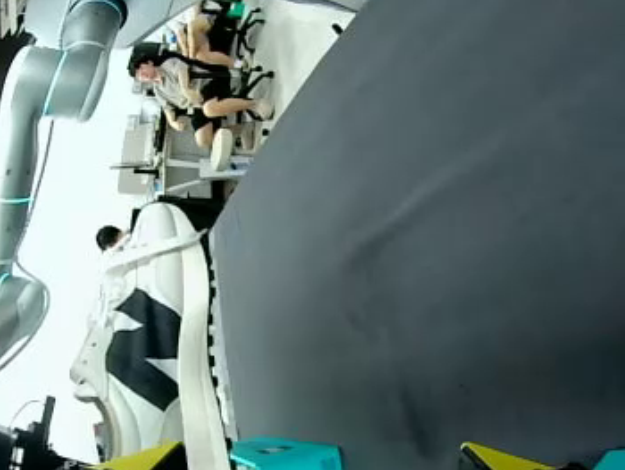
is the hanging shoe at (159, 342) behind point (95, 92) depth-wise No
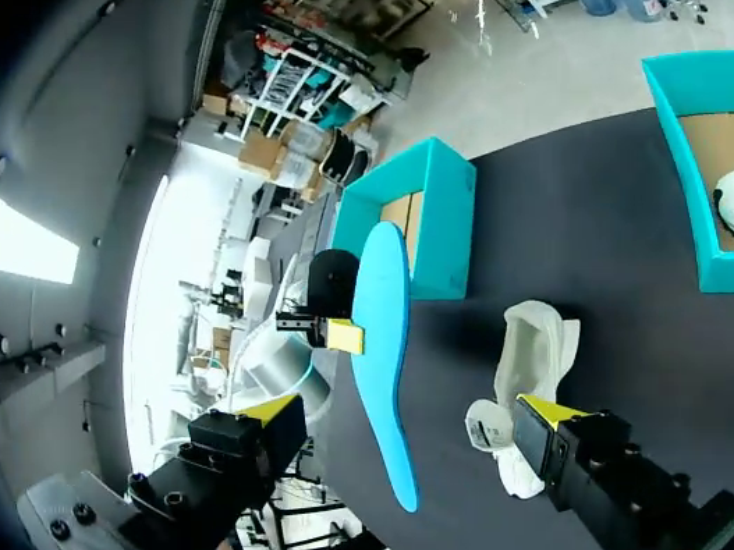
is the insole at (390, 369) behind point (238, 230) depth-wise No
